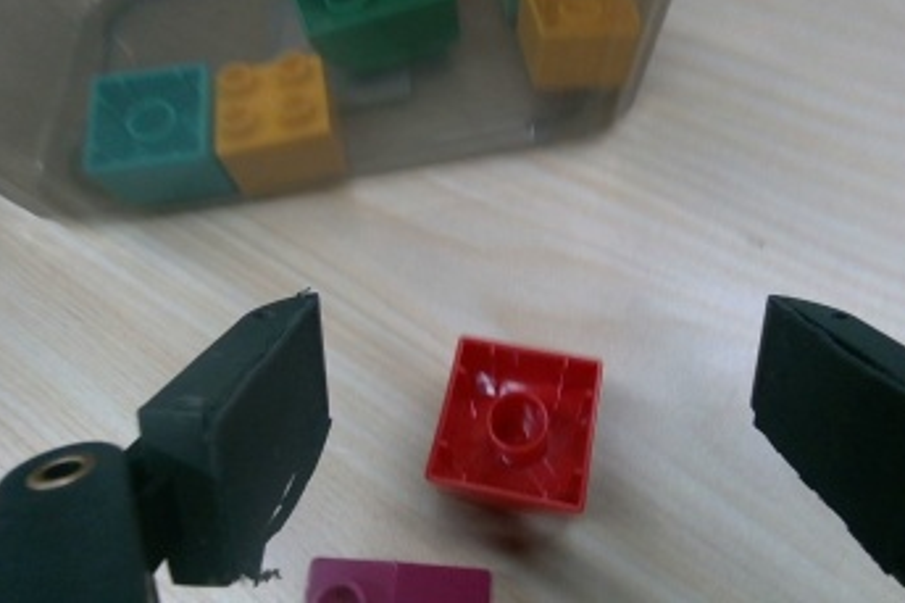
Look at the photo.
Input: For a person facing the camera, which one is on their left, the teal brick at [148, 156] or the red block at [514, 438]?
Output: The red block
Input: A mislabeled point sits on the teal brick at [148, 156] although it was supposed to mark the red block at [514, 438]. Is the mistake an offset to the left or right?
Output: Left
